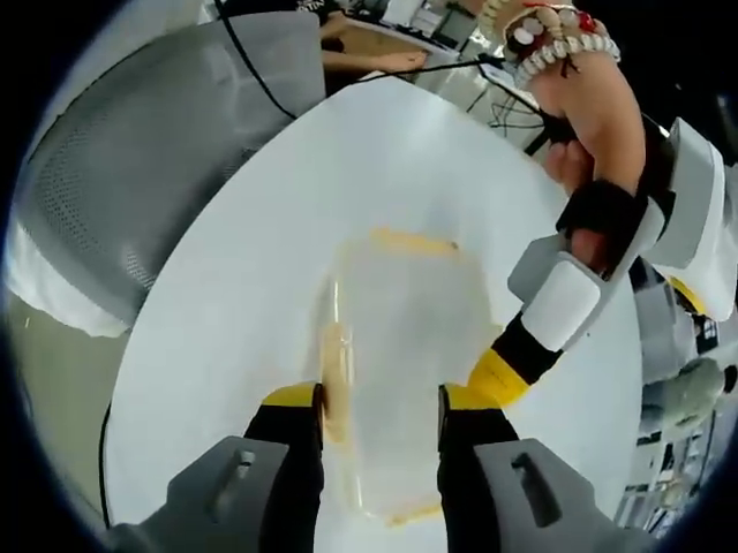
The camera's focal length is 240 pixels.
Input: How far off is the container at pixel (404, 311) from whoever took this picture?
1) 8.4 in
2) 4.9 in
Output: 1) 8.4 in
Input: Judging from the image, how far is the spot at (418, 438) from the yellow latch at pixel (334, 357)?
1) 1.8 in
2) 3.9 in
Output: 2) 3.9 in
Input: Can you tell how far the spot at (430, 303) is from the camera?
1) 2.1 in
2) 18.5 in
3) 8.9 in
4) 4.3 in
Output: 3) 8.9 in
